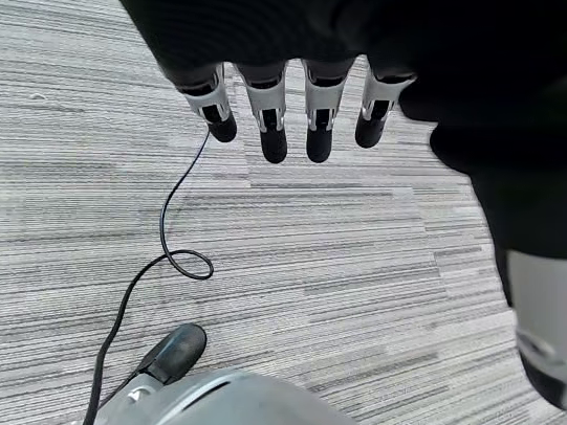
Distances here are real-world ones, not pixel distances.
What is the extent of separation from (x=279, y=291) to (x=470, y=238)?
641 mm

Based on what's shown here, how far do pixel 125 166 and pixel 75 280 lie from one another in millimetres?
215

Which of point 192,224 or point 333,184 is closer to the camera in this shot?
point 192,224

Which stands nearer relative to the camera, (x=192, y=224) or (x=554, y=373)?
(x=554, y=373)

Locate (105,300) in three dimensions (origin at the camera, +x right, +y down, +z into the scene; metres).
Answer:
(-0.282, 0.141, 0.537)

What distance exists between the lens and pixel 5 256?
51.9 centimetres

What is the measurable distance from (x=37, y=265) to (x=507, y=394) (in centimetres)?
102.4

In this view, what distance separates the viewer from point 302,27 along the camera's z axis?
6.5cm

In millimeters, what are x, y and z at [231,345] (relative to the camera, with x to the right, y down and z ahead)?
(-90, 231, 568)

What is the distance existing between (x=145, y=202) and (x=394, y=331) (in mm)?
572

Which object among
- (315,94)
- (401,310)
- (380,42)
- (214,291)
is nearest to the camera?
(380,42)

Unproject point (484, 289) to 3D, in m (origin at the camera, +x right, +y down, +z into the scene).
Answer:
(0.556, 0.214, 0.878)

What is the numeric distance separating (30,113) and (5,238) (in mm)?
233

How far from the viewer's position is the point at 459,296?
2.699 ft

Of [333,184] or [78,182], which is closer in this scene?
[78,182]

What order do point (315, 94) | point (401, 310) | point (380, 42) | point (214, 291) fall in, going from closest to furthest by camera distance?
point (380, 42) < point (315, 94) < point (214, 291) < point (401, 310)

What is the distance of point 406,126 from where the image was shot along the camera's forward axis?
3.369 feet

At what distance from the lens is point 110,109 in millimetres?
660

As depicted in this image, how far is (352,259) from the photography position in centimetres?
72.8

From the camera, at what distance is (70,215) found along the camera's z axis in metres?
0.57

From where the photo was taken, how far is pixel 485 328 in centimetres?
82.1

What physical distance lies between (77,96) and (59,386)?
501mm

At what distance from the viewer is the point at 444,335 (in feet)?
2.47
